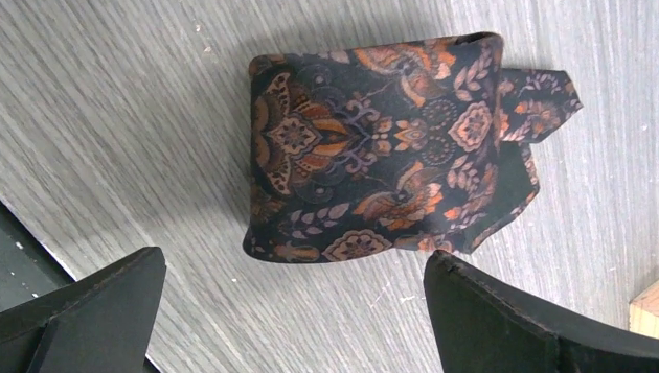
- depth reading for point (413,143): 14.3 centimetres
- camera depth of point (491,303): 9.9 centimetres
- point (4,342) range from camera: 6.8 centimetres
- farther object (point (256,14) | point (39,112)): point (256,14)
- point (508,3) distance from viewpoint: 20.9 centimetres
